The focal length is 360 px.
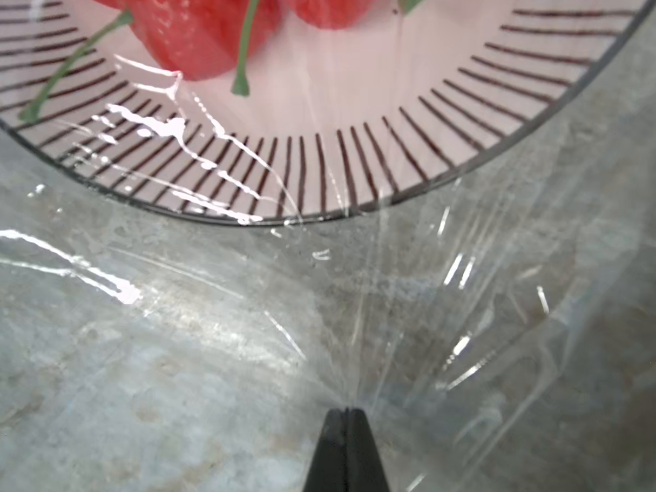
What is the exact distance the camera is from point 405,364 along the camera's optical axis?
0.12 metres

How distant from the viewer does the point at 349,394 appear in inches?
4.89

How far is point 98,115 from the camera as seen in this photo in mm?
112

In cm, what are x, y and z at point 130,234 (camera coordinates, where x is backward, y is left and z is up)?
(-13.3, 6.8, 0.4)

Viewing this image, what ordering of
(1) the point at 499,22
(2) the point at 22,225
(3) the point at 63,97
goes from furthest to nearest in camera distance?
(2) the point at 22,225 > (3) the point at 63,97 > (1) the point at 499,22

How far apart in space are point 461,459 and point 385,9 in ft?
0.43

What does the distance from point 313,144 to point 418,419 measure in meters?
0.09

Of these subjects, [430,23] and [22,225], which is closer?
[430,23]

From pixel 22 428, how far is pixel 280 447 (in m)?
0.10

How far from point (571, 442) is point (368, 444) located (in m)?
0.08

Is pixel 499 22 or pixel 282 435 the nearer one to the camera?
pixel 499 22

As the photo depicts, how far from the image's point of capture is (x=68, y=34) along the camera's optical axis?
10.6 centimetres

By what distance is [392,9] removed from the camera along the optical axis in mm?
95

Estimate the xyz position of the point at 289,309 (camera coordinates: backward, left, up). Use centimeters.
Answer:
(-12.6, 1.3, -2.0)

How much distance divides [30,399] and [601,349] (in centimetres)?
19.9

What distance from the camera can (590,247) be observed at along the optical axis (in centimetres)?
10.9

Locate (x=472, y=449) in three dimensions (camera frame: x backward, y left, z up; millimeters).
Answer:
(-120, -48, -62)

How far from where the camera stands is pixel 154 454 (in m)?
0.14

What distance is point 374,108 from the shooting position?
10.1 centimetres

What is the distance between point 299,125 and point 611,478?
0.464 feet

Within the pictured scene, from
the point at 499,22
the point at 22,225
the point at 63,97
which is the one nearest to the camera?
the point at 499,22

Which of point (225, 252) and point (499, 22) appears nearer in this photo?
point (499, 22)

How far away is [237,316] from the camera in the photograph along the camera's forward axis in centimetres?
12.9
